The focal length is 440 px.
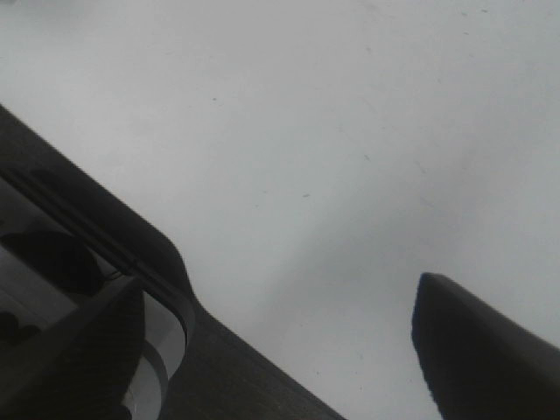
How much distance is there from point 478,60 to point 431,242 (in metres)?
0.145

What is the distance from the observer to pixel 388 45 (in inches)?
13.22

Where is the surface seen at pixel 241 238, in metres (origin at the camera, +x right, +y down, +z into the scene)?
(-0.030, 0.034, 0.329)

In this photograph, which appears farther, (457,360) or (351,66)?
(351,66)

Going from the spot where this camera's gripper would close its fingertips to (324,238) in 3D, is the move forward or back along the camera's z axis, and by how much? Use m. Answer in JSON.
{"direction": "forward", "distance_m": 0.211}

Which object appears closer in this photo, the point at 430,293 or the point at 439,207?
the point at 430,293

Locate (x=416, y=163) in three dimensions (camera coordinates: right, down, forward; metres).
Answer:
(0.105, -0.023, 0.335)

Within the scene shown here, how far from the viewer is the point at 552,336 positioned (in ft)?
1.110

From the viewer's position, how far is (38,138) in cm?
32.7

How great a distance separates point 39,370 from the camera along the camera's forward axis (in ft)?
0.238

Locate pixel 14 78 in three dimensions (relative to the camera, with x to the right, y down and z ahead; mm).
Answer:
(-196, -85, 326)

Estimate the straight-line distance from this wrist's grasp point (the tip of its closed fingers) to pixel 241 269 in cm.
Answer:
21.2

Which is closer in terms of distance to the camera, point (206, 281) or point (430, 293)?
point (430, 293)

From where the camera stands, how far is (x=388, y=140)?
335mm

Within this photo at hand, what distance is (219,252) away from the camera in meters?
0.329

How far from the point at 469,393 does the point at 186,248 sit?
0.851 ft

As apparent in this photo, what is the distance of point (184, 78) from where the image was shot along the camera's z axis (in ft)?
1.079

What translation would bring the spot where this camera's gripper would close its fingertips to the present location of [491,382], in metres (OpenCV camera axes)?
(0.040, 0.005, -0.036)

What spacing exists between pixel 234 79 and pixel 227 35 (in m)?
0.033

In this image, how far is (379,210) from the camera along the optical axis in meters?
0.333

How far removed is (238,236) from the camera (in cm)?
32.9

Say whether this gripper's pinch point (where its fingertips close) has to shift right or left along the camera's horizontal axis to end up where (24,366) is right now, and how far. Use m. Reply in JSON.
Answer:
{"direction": "left", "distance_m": 0.043}

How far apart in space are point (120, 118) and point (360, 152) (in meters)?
0.183

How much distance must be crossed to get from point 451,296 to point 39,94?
327 millimetres

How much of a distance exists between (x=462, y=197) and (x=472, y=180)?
0.015 meters
